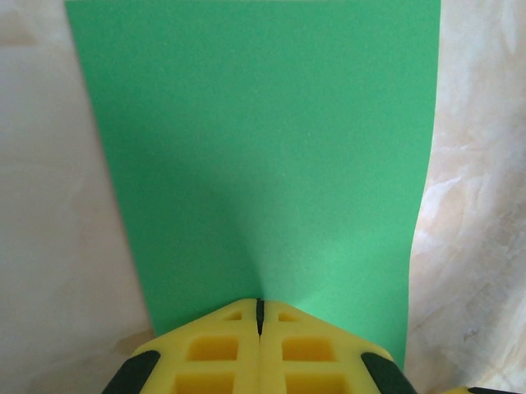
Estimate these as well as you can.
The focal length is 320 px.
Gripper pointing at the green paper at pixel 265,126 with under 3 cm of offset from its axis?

nope

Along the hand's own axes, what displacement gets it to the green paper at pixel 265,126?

right 0.1 cm; up 5.3 cm; forward 1.0 cm

